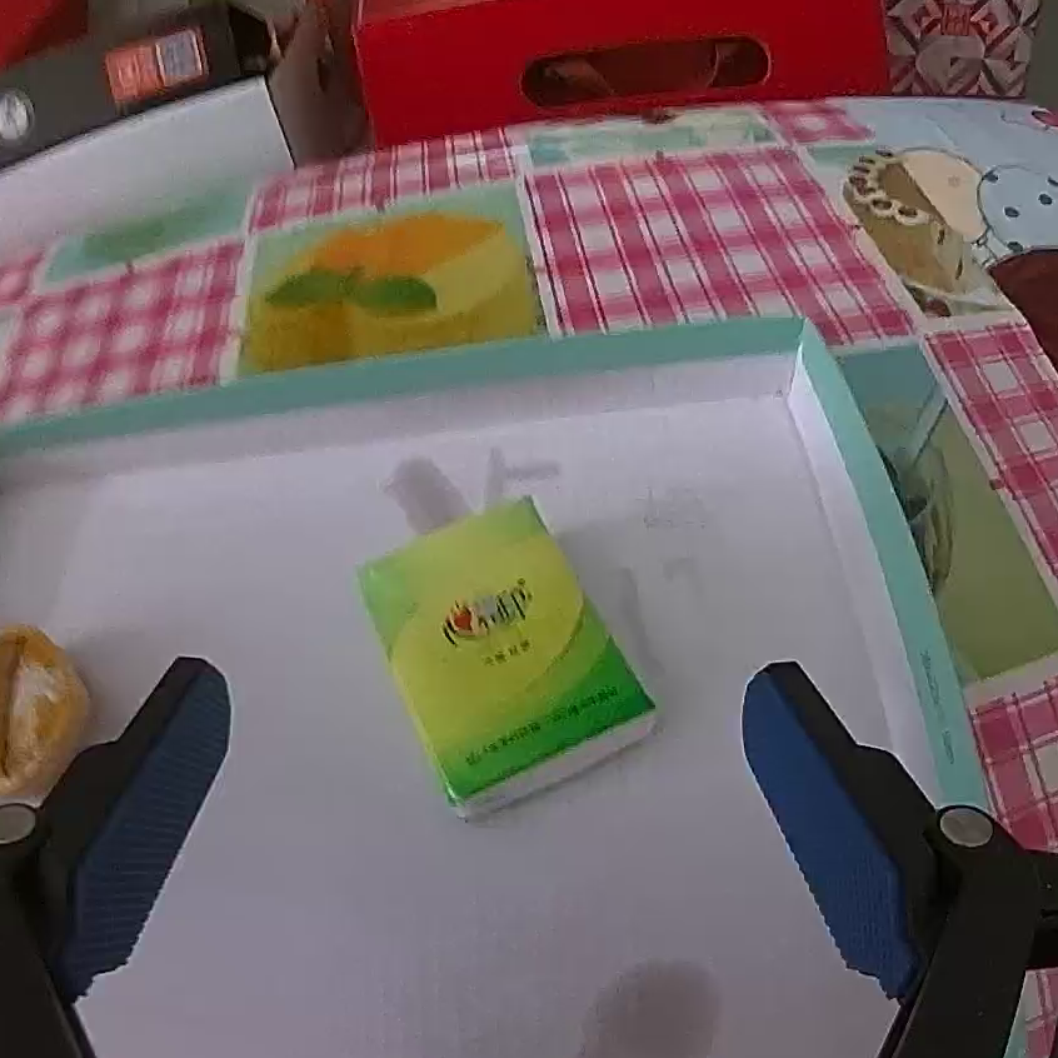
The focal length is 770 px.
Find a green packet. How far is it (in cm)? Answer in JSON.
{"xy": [517, 689], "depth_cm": 15.3}
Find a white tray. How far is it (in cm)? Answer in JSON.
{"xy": [357, 994], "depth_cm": 13.6}
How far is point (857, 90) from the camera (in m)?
0.40
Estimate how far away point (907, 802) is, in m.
0.07
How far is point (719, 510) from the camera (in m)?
0.20
